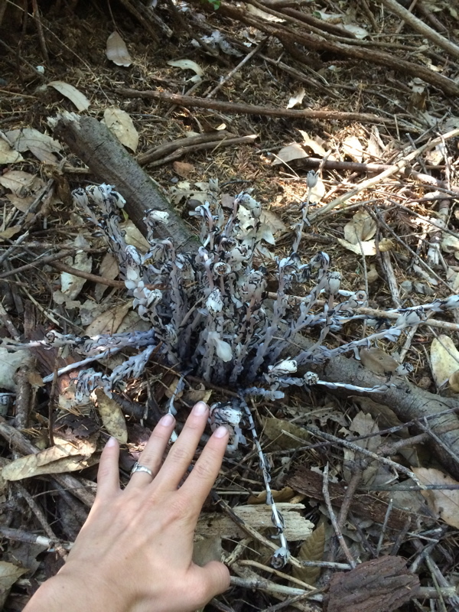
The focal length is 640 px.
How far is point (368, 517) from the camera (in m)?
0.622
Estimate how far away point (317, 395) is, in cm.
70.5
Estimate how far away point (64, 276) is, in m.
0.747
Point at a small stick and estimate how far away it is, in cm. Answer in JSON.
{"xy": [334, 519], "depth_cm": 60.4}
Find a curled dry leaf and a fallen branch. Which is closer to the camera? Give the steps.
Curled dry leaf: pixel (310, 555), depth ≈ 59.2 cm
Fallen branch: pixel (252, 109), depth ≈ 93.6 cm
Depths: 59.2 < 93.6
Answer: curled dry leaf
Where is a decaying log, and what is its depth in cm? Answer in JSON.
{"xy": [121, 174], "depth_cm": 73.0}
